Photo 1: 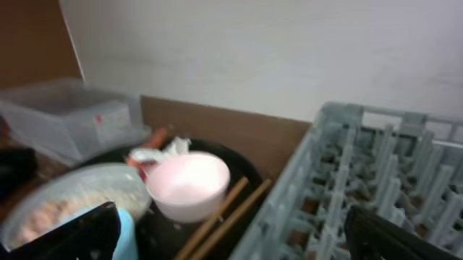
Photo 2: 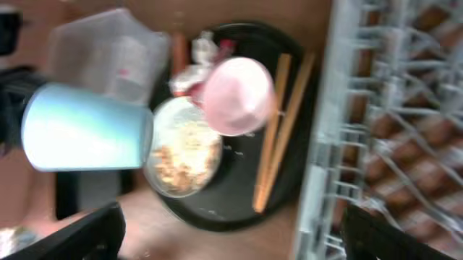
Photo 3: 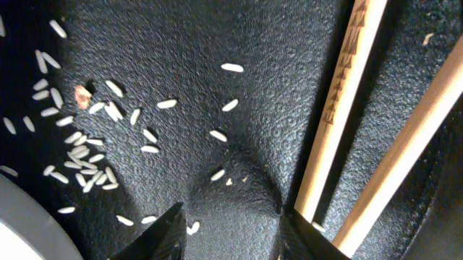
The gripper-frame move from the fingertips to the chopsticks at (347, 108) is 4 cm to the right, 5 cm up and 0 cm forward.
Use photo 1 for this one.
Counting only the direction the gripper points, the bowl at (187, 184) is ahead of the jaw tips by 25 cm.
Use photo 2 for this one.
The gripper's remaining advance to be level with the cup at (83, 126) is 12 cm.
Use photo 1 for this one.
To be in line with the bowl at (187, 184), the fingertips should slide 7 cm to the left.
